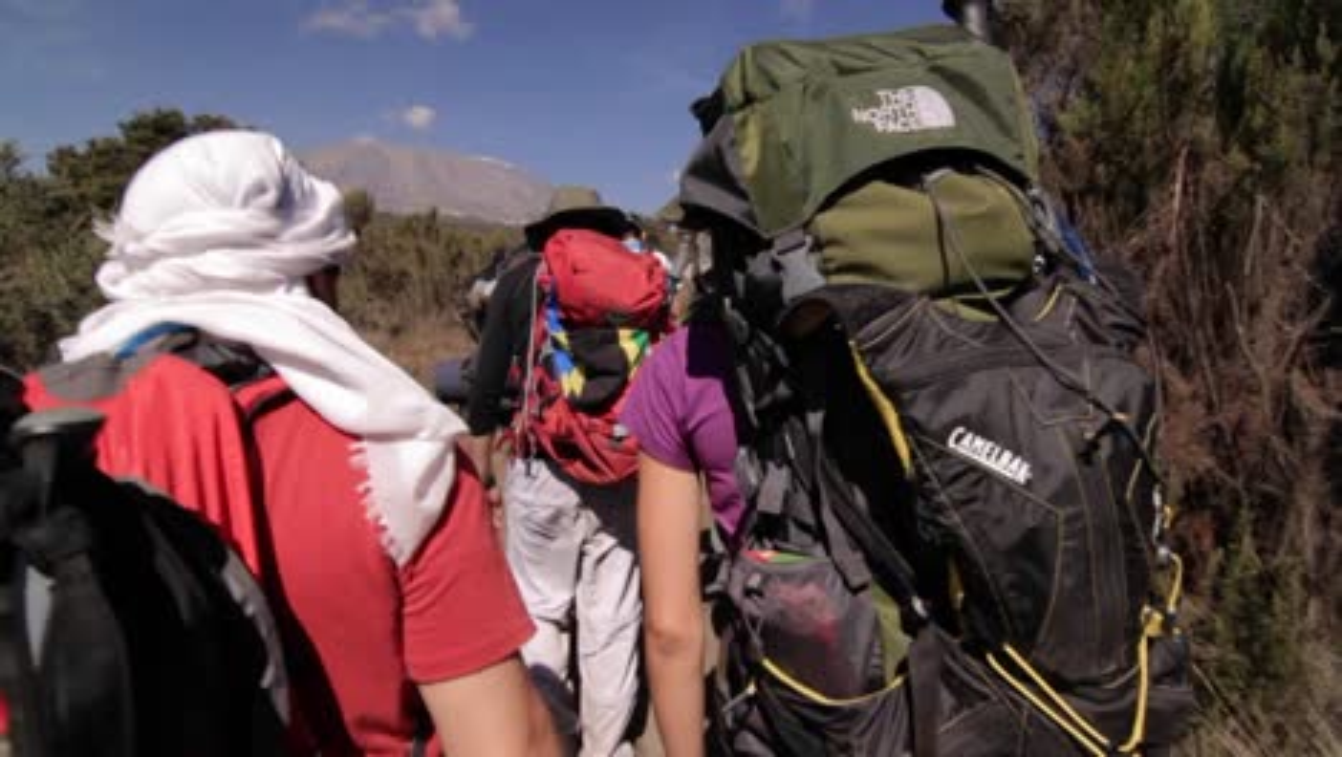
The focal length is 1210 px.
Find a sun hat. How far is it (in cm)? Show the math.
Location: (577, 216)
Endpoints: (526, 227), (626, 213)
Size in pixels = sqrt((626 - 526)^2 + (227 - 213)^2) = 101 px
Physical size ≈ 25.1 cm
Depth = focal length * physical size / size in pixels = 1210 * 25.1 / 101 = 300.7 cm
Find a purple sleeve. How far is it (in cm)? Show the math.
Location: (660, 405)
Endpoints: (660, 345), (660, 460)
Size in pixels = 460 - 345 = 115 px
Physical size ≈ 15.3 cm
Depth = focal length * physical size / size in pixels = 1210 * 15.3 / 115 = 161.0 cm
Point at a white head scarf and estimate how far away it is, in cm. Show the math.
Location: (256, 293)
Endpoints: (147, 167), (445, 500)
Size in pixels = sqrt((445 - 147)^2 + (500 - 167)^2) = 447 px
Physical size ≈ 44.7 cm
Depth = focal length * physical size / size in pixels = 1210 * 44.7 / 447 = 121.0 cm
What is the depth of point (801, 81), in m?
1.462
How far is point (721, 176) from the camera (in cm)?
147.6
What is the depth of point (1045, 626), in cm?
130.3
